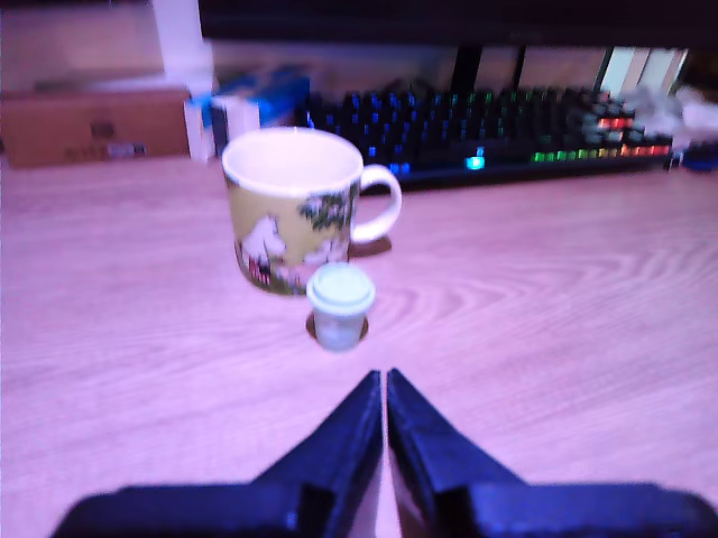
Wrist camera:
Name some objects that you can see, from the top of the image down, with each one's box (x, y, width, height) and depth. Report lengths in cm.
1. black monitor: [199, 0, 519, 48]; 46.5 cm
2. blue and white box: [210, 65, 100, 92]; 45.3 cm
3. blue and white box: [184, 73, 73, 90]; 41.9 cm
4. black backlit keyboard: [295, 87, 377, 99]; 43.8 cm
5. brown cardboard box: [2, 89, 188, 78]; 40.2 cm
6. moomin mug: [222, 128, 180, 167]; 26.6 cm
7. miniature white cup: [306, 262, 70, 89]; 26.3 cm

